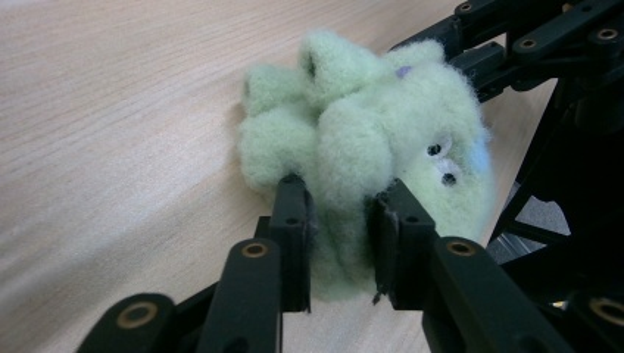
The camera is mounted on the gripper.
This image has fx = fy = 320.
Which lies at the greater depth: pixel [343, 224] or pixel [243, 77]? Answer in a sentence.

That's pixel [243, 77].

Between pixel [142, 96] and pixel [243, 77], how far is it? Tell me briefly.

Roughly 4.0 cm.

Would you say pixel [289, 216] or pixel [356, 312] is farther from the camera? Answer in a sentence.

My answer is pixel [356, 312].

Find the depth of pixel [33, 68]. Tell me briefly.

Close to 9.7 cm.

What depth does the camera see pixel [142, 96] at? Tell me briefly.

About 11.0 cm.

